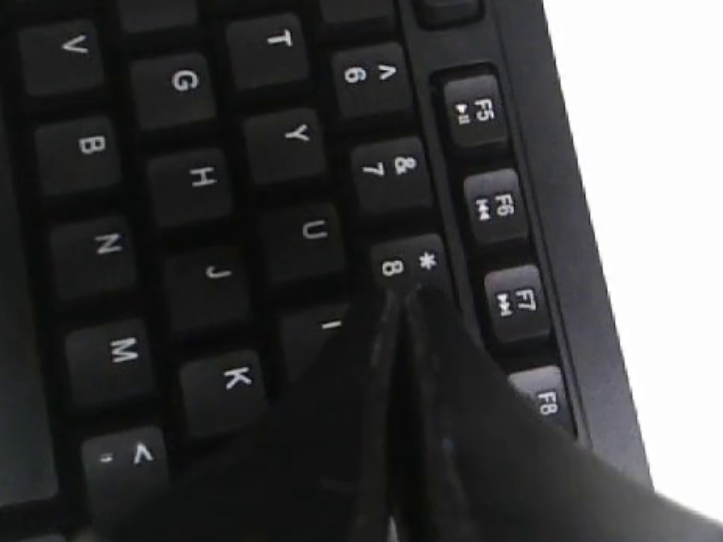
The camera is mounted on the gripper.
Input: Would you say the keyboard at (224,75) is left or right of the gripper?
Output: left
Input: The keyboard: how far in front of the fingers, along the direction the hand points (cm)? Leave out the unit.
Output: 4.5
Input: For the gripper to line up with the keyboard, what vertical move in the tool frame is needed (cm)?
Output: up by 3.9
